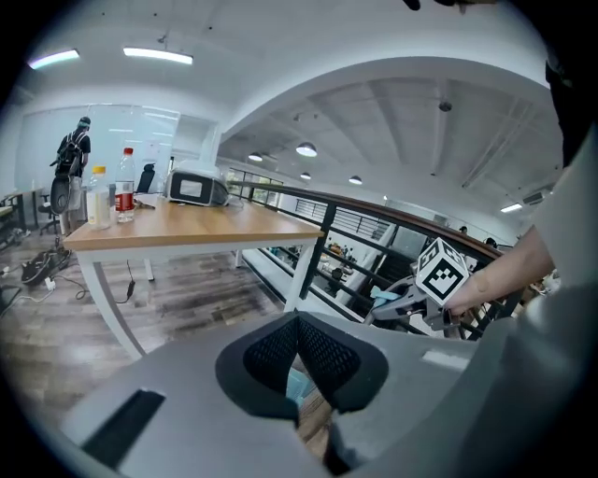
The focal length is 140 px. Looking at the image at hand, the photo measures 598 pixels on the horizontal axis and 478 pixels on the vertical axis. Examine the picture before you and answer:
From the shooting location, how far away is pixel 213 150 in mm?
2754

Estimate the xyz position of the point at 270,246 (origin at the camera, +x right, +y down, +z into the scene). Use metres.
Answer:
(-0.118, 0.023, 0.589)

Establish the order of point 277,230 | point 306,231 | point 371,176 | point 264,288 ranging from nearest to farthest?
point 277,230
point 306,231
point 264,288
point 371,176

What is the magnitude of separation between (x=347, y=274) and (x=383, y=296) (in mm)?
6476

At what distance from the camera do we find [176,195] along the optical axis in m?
0.620

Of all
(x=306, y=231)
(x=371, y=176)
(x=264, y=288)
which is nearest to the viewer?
(x=306, y=231)

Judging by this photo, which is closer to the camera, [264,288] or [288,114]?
[264,288]

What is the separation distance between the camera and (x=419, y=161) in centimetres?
379.5

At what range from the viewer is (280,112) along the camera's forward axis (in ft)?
11.073

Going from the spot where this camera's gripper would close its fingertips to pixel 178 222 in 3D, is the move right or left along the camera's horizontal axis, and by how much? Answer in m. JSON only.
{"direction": "left", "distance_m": 0.415}

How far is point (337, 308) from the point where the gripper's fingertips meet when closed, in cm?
104.6

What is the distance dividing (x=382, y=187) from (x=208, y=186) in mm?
6601

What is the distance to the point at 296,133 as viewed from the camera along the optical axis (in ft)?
14.382

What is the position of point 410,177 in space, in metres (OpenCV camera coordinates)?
(4.453, -2.501, 4.490)

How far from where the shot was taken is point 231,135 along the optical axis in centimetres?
276.3

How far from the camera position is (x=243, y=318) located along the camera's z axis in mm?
949

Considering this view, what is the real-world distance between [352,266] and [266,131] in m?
5.910

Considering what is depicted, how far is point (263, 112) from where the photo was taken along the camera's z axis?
5.667ft

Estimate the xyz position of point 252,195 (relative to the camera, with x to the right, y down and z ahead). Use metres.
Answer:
(-0.632, -0.622, 1.852)

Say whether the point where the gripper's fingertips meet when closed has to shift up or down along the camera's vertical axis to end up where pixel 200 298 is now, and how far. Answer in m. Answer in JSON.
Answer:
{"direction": "down", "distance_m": 0.425}

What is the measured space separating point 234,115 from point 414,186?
642.4cm

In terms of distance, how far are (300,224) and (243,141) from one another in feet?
21.420

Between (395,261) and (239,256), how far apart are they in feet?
17.609

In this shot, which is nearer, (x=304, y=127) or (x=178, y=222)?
(x=178, y=222)

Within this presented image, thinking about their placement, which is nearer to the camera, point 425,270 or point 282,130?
point 425,270

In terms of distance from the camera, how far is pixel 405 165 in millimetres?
4480

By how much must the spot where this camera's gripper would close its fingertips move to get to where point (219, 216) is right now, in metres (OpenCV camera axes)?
(-0.370, -0.165, 0.481)
